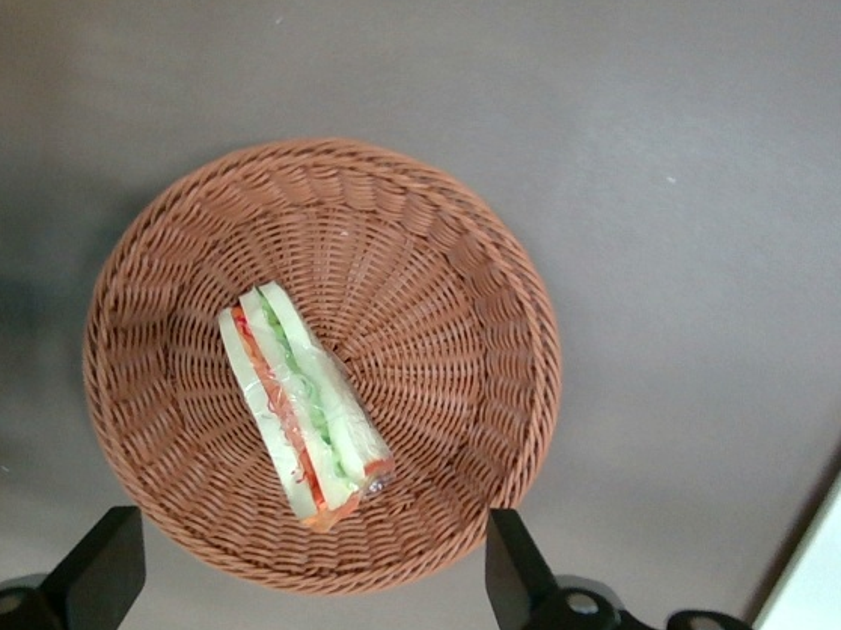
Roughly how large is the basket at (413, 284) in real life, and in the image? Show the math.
Real size ≈ 28.9 cm
Edges: (85, 366), (559, 366)
Size in pixels = 559 − 85 = 474 px
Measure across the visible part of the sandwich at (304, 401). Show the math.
Real size ≈ 5.7 cm
Edges: (258, 428), (344, 378)
Size in pixels = √((344 − 258)² + (428 − 378)²) = 99 px
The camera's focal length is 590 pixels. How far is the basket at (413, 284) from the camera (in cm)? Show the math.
Distance from the camera = focal length × real size ÷ size in pixels = 590 × 28.9 ÷ 474 = 36.0 cm
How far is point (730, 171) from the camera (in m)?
0.37
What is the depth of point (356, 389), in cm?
39.6
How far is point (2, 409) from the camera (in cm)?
43.1
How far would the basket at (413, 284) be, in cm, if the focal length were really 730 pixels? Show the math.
Distance from the camera = focal length × real size ÷ size in pixels = 730 × 28.9 ÷ 474 = 44.5 cm
